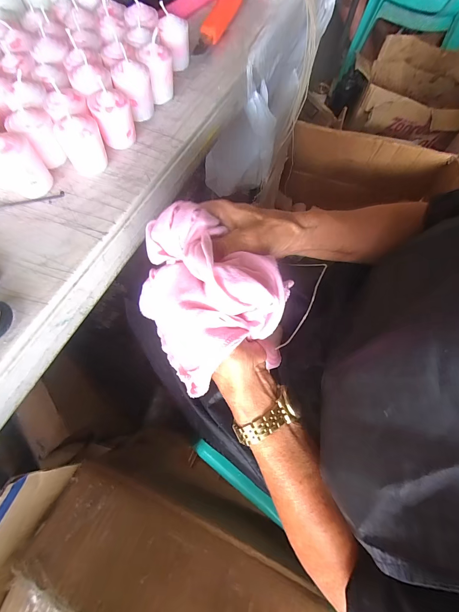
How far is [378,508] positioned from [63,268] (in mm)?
280

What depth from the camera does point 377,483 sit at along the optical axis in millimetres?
161

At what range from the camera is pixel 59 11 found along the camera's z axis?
1.060ft

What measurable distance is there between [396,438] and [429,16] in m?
1.590

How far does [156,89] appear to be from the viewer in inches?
11.89

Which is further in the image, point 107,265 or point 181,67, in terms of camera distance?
point 181,67

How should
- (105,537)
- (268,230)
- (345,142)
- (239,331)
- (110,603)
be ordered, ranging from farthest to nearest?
1. (345,142)
2. (105,537)
3. (110,603)
4. (268,230)
5. (239,331)

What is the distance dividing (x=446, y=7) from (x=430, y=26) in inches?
3.05

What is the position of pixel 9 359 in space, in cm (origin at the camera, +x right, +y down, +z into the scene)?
(-16.9, 4.1, 20.8)

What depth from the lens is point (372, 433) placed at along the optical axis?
16.8cm

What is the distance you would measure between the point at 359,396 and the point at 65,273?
245 mm

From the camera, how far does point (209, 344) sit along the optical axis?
0.190 m

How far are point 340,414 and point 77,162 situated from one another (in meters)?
0.321

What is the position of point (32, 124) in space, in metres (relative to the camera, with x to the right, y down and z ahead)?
(-0.177, -0.162, 0.240)

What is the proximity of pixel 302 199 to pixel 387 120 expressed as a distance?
0.672m

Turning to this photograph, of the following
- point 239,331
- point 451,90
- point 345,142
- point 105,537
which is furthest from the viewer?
point 451,90

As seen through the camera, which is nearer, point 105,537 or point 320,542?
point 320,542

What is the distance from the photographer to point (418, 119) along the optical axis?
3.380ft

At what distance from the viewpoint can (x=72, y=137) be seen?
0.246m

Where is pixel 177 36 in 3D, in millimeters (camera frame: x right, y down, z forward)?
(-63, -323, 323)

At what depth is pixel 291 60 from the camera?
1.653 feet

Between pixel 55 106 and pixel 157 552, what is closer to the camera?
pixel 55 106

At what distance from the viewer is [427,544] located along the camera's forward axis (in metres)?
0.135
